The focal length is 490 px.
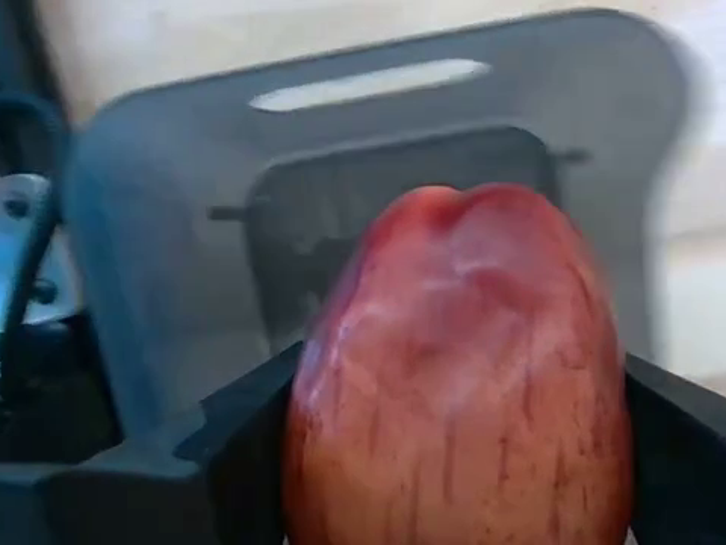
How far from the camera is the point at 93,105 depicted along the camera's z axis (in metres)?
0.199

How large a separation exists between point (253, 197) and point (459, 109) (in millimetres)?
83

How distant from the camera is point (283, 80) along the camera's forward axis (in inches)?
7.32

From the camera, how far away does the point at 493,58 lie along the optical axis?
174 millimetres

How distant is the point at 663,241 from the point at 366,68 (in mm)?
128

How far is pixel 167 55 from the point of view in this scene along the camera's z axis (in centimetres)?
19.1

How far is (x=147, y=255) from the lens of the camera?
0.184 metres

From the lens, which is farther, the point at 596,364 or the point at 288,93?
the point at 288,93

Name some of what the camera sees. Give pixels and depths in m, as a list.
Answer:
- grey tray (372,152): 0.183 m
- dark maroon fruit (462,377): 0.071 m

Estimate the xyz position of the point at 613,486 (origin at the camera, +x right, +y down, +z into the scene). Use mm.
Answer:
(38, 33, 71)

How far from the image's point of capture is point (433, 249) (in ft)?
0.270

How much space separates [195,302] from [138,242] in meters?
0.029

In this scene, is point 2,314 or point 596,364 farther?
point 2,314

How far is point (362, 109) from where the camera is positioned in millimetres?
182

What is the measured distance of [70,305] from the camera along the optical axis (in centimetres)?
18.7

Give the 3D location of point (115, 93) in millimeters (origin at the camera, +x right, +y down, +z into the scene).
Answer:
(-94, -69, 196)

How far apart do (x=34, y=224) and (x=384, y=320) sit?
0.161 m

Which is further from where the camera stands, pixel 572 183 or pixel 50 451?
pixel 572 183
